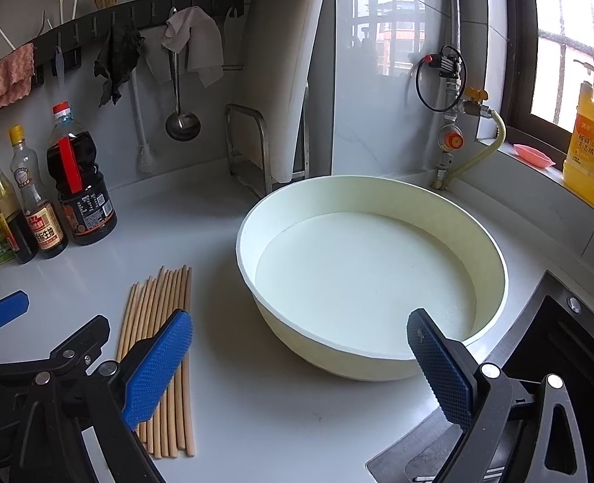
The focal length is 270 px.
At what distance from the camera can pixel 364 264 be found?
1.021 ft

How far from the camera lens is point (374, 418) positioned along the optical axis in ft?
0.615

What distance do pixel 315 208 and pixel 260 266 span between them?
0.431ft

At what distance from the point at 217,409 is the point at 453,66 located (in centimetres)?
62.6

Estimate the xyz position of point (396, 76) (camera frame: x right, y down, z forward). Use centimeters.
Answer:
(17.0, -28.4, 37.3)

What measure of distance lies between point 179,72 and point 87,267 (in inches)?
15.19

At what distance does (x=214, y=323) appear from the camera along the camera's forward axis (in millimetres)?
273

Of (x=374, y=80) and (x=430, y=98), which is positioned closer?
(x=374, y=80)

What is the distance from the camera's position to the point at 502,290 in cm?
19.5

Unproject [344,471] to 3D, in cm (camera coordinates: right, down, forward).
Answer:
(3.7, 18.1, 15.0)

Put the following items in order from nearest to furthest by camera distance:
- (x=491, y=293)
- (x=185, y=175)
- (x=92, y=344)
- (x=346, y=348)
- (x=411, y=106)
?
1. (x=92, y=344)
2. (x=346, y=348)
3. (x=491, y=293)
4. (x=411, y=106)
5. (x=185, y=175)

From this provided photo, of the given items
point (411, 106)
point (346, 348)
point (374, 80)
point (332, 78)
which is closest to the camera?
point (346, 348)

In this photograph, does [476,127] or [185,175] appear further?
[185,175]

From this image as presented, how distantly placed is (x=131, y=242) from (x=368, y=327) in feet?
1.279

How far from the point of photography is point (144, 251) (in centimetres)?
37.3

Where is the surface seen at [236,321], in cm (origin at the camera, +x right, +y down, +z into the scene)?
(-6.6, 8.6, 27.6)

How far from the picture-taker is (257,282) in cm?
28.7

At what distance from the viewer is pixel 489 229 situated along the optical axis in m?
0.414

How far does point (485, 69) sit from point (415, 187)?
13.35 inches

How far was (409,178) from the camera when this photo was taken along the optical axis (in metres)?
0.512

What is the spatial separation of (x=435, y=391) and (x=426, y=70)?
1.734ft

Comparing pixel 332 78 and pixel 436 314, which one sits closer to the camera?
pixel 436 314

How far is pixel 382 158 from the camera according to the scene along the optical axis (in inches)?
18.11
